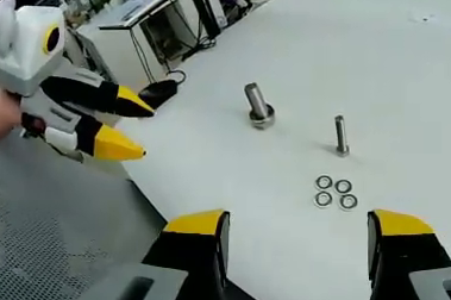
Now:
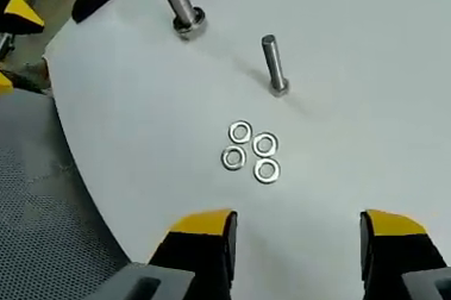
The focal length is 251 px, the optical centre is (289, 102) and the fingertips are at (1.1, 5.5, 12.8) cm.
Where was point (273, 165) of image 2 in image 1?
[352, 199]
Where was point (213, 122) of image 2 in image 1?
[300, 179]
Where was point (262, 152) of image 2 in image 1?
[342, 192]
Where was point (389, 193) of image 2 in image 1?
[442, 204]
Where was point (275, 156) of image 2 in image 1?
[352, 193]
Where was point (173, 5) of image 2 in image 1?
[252, 103]
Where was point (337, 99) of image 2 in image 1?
[383, 151]
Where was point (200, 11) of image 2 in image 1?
[270, 107]
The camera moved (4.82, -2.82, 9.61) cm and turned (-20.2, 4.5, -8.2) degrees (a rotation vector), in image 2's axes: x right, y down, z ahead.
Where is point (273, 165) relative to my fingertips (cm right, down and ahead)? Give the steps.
Match in image 1: (352, 199)
Lens distortion: too large to triangulate
Depth ≈ 17.8 cm
Right of the camera = (x - centre x) × depth / focal length = (273 - 289) × 17.8 / 251 = -1.1 cm
Down from the camera = (y - centre y) × depth / focal length = (165 - 102) × 17.8 / 251 = 4.5 cm
Offset = (right, down, depth) - fingertips = (-1.1, 4.5, 17.8) - (1.1, 5.5, 12.8) = (-2.2, -1.0, 5.0) cm
Between the fingers? no
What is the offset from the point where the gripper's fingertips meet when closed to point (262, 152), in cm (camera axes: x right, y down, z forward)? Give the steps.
Match in image 1: (342, 192)
Lens distortion: too large to triangulate
Depth ≈ 18.3 cm
Right of the camera = (x - centre x) × depth / focal length = (262 - 289) × 18.3 / 251 = -2.0 cm
Down from the camera = (y - centre y) × depth / focal length = (152 - 102) × 18.3 / 251 = 3.6 cm
Offset = (right, down, depth) - fingertips = (-2.0, 3.6, 18.3) - (1.1, 5.5, 12.8) = (-3.1, -1.9, 5.5) cm
Between the fingers? no
